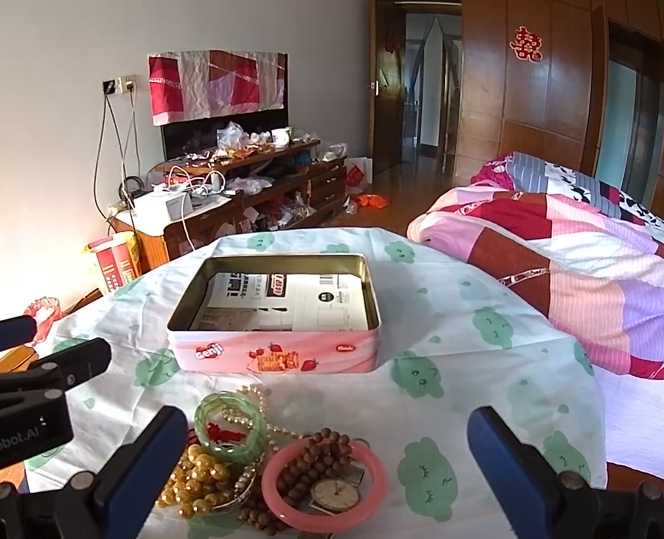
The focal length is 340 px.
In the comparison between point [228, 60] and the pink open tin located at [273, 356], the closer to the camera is the pink open tin located at [273, 356].
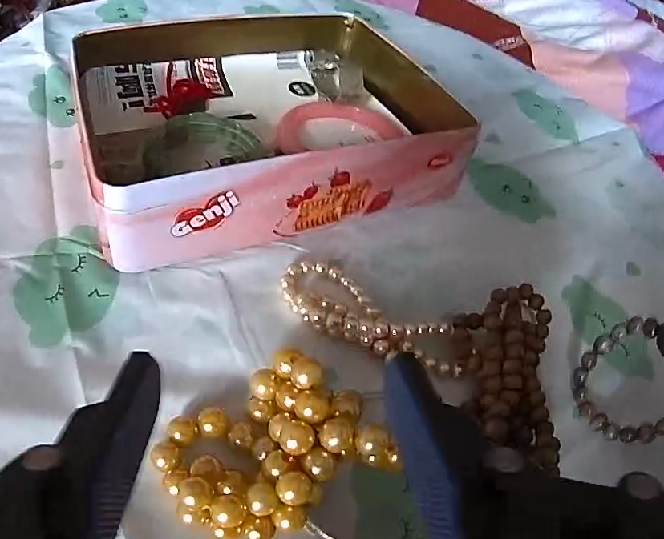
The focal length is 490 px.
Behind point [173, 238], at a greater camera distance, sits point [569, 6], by 0.5 m.
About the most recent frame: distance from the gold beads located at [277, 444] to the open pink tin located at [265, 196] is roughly 0.1 m
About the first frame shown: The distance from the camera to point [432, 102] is 4.4 m.
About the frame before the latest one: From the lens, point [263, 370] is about 0.3 m away.
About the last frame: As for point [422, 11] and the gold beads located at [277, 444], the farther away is point [422, 11].
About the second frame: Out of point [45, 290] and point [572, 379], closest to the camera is point [45, 290].
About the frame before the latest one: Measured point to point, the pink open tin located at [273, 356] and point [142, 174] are 1.5 m apart.
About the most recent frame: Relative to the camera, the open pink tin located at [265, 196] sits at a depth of 0.2 m.
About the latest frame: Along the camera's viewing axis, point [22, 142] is 0.2 m out.
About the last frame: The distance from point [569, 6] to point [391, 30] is 0.5 m.
